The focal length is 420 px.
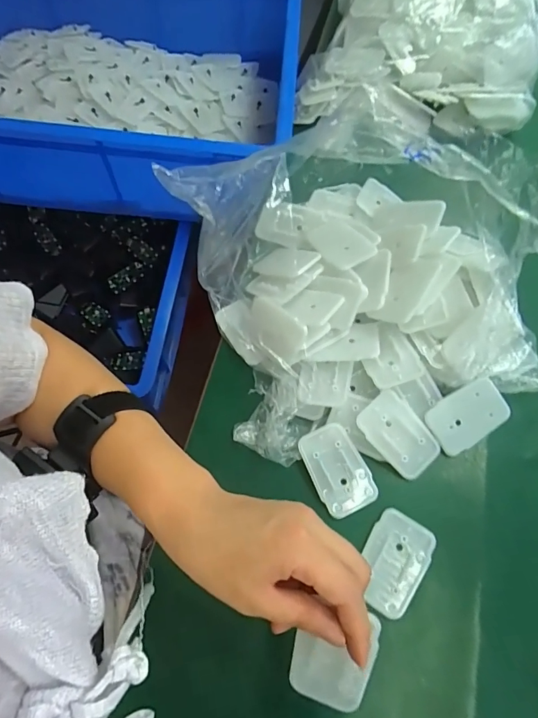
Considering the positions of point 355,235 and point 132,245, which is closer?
point 355,235

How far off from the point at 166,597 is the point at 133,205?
49.4 centimetres

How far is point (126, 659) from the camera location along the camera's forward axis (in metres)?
0.188

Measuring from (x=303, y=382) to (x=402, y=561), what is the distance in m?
0.157

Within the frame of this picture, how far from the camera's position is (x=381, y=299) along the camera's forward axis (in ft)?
1.196

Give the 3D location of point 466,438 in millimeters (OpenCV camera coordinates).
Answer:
(163, 66, 353)

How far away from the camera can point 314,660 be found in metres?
0.251

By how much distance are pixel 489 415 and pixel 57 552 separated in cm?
33.1

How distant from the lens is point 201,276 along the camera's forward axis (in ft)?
1.210

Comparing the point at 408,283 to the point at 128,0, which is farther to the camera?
the point at 128,0

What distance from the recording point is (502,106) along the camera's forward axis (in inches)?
18.24

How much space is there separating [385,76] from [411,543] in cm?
48.4

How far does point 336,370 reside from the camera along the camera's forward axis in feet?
1.208

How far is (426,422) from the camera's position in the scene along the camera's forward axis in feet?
1.159

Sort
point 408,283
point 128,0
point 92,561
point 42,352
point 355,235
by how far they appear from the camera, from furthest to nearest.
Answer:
point 128,0 > point 355,235 > point 408,283 > point 42,352 > point 92,561

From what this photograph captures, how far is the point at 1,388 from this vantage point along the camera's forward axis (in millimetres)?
255

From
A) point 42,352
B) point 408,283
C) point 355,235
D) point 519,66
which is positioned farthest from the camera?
point 519,66

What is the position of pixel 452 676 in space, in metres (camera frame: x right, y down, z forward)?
(0.126, 0.219, 0.290)

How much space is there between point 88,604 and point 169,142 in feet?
1.544

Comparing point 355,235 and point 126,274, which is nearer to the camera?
point 355,235

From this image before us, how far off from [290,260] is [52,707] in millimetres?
360

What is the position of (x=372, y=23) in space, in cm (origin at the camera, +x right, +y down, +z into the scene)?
(11.9, -38.7, 49.8)

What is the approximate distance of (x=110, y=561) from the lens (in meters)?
0.320
